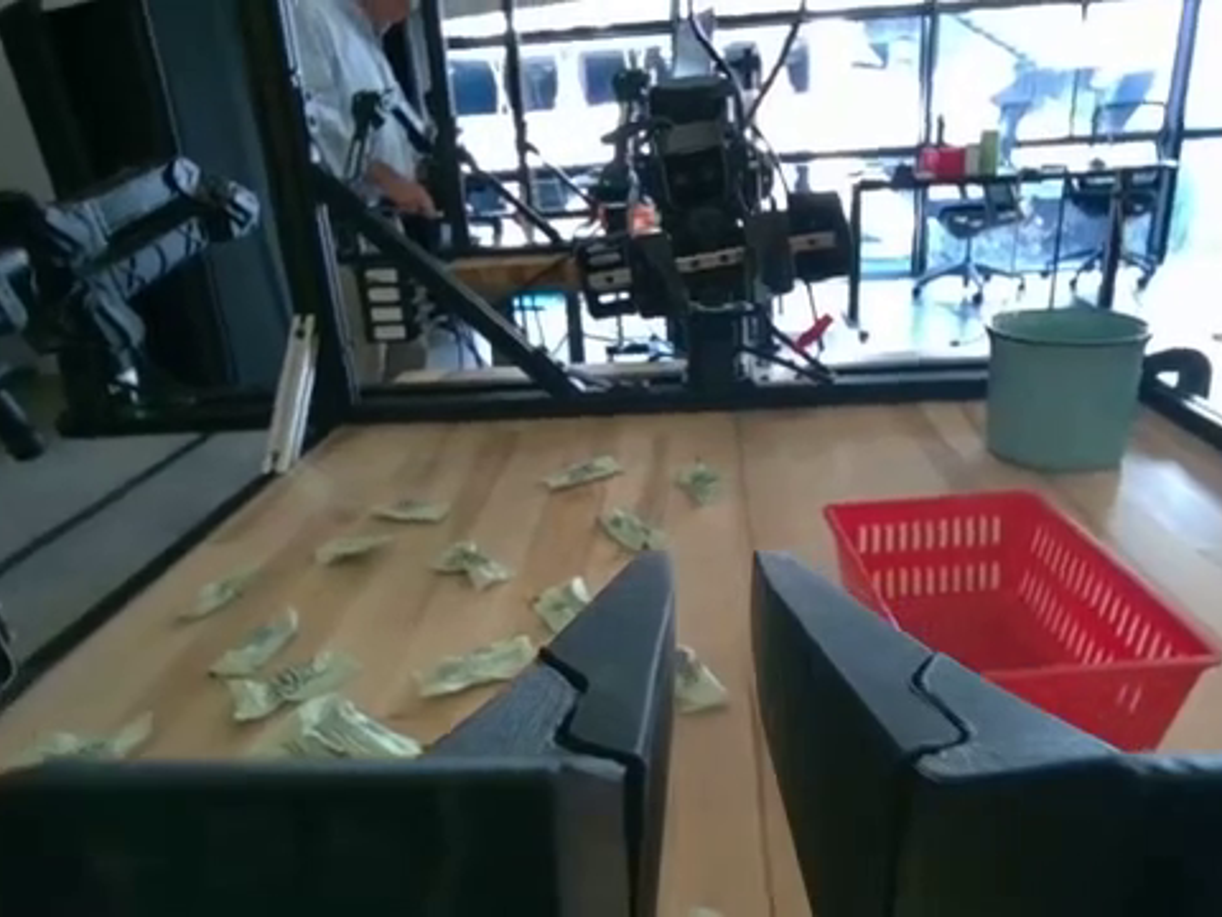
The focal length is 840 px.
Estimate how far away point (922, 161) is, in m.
4.031
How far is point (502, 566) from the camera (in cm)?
50.6
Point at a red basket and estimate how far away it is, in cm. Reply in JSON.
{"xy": [986, 574], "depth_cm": 43.2}
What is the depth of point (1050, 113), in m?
3.958
